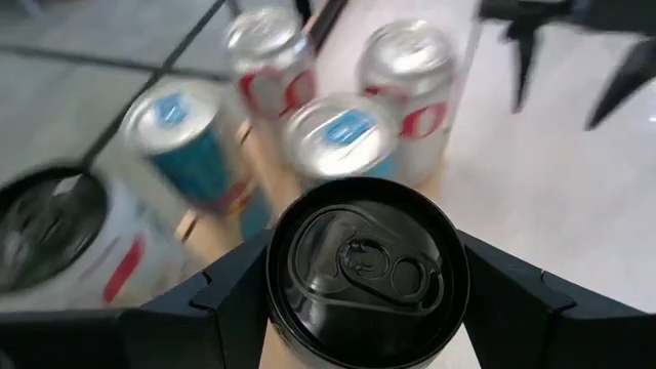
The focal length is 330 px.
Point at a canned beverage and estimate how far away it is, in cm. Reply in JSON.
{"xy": [178, 127], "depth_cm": 17.3}
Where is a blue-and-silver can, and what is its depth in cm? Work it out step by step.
Position in the image: (340, 131)
Edge pixels: (284, 145), (396, 133)
Size in pixels = √((396 - 284)² + (145 - 133)²) = 113 px
Real size ≈ 5.4 cm
Distance from the camera = focal length · real size / size in pixels = 330 · 5.4 / 113 = 15.8 cm
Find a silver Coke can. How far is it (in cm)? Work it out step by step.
Position in the image: (268, 41)
Edge pixels: (238, 91), (315, 76)
Size in pixels = √((315 - 238)² + (91 - 76)²) = 78 px
Real size ≈ 5.6 cm
Distance from the camera = focal length · real size / size in pixels = 330 · 5.6 / 78 = 23.7 cm
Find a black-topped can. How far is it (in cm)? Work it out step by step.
Position in the image: (367, 271)
Edge pixels: (268, 272), (467, 272)
Size in pixels = 467 - 268 = 199 px
Real size ≈ 5.4 cm
Distance from the camera = focal length · real size / size in pixels = 330 · 5.4 / 199 = 9.0 cm
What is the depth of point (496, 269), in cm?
7.7
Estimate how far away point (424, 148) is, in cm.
23.8
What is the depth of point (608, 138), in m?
0.37
